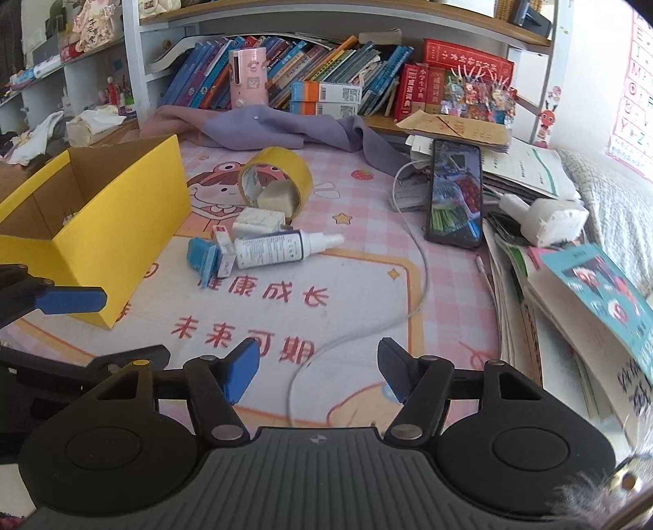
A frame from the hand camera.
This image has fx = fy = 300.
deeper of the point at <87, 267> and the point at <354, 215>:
point at <354, 215>
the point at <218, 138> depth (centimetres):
53.2
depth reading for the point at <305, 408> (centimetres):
21.8
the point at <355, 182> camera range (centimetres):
46.9
